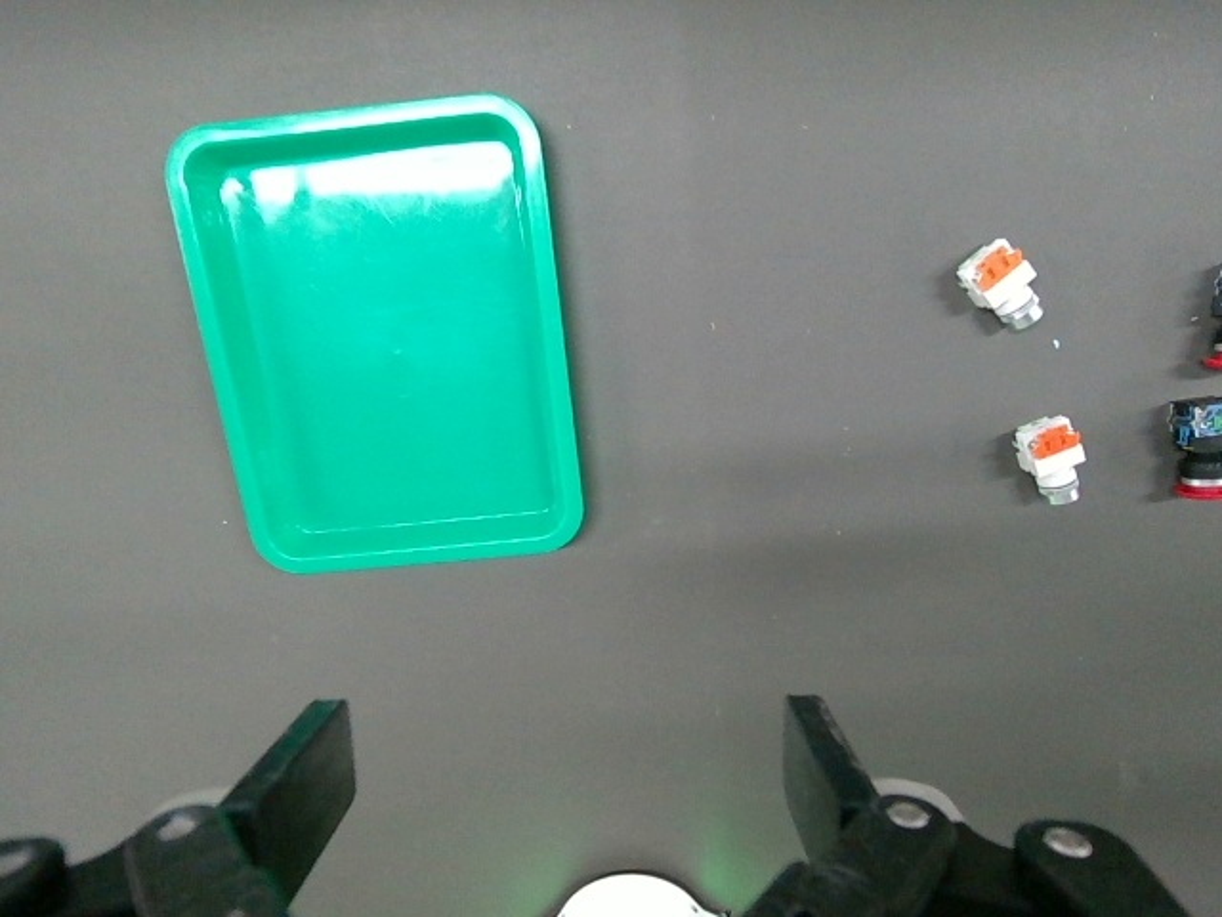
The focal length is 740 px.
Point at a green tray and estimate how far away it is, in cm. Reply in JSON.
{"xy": [367, 247], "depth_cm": 54.9}
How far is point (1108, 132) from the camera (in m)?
0.522
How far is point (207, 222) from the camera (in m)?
0.527
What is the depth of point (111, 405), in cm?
58.4
